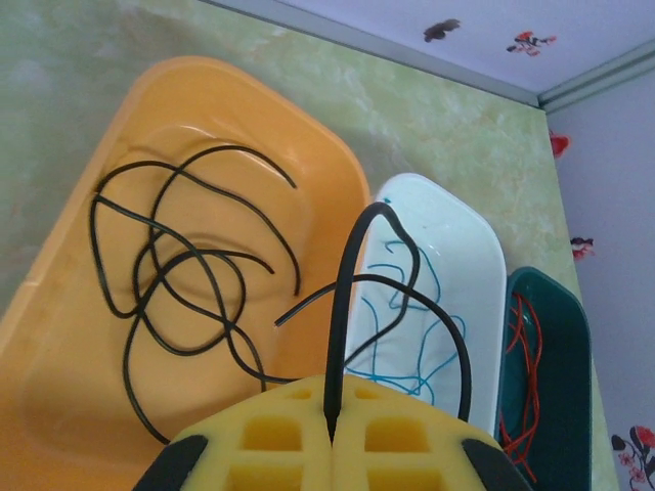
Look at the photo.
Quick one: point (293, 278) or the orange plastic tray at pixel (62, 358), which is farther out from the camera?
point (293, 278)

